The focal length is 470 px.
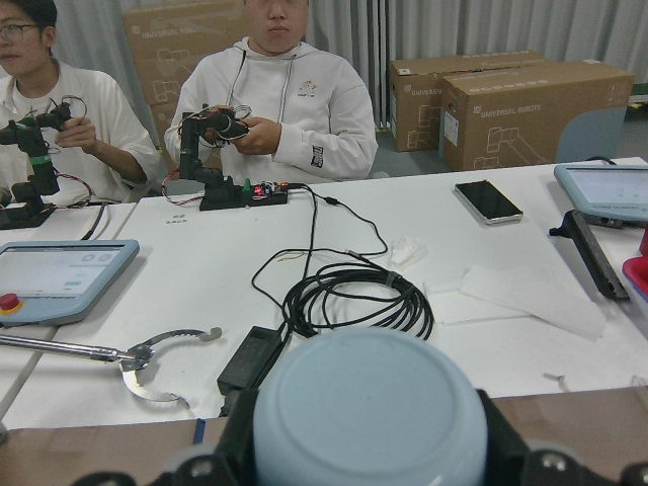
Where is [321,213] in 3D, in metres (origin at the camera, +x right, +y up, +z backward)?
(-0.017, 0.058, -0.991)

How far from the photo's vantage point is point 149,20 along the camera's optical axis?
2.389 meters

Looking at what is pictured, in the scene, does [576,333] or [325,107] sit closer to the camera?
[576,333]

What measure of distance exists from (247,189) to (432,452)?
0.994 meters

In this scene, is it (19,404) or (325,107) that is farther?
(325,107)

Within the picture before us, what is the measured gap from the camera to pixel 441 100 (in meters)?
2.662

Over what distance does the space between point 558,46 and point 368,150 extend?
2.376 m

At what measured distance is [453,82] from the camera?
8.243ft

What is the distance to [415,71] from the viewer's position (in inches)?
106.34

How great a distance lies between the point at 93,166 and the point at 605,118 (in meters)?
2.473

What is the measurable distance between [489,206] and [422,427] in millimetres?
888

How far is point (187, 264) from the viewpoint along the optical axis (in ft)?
2.864

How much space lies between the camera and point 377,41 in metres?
2.883

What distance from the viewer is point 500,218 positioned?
2.967ft

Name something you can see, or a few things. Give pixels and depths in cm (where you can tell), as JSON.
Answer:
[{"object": "coiled black cable", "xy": [354, 298]}, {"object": "teach pendant", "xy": [61, 274], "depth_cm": 82.1}, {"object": "light-blue cup", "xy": [370, 430], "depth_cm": 11.4}]

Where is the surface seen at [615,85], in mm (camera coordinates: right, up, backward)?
(1466, 795, -2394)

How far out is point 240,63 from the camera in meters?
1.314

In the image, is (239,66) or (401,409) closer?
(401,409)
